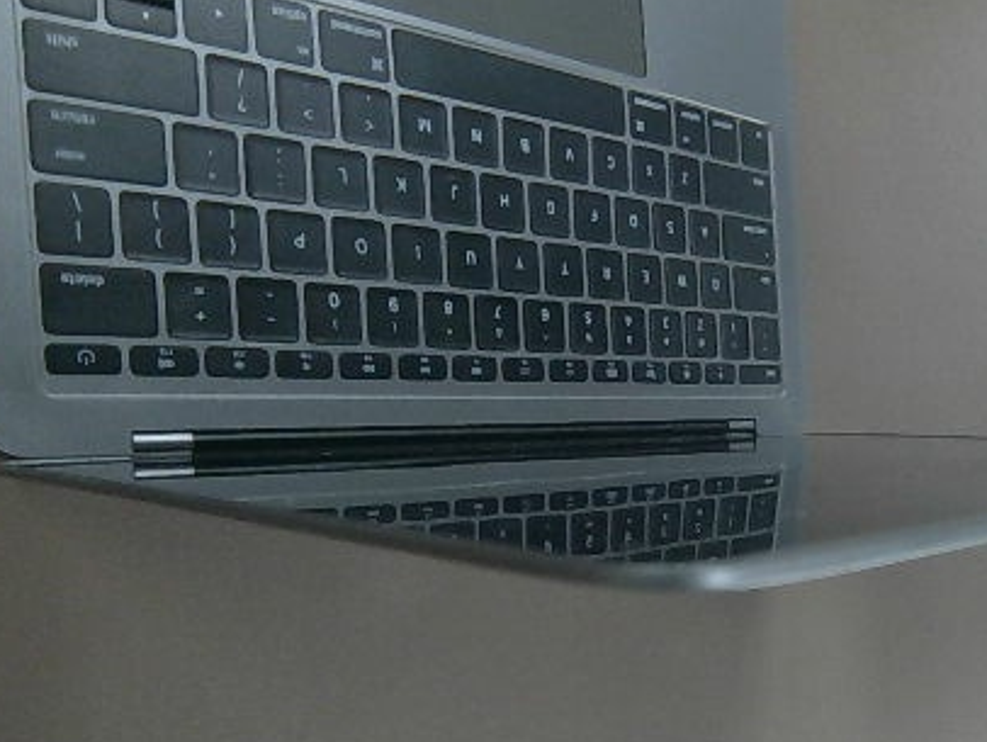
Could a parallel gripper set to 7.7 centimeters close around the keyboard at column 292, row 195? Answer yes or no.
no
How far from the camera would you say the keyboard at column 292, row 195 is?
approximately 30.2 centimeters
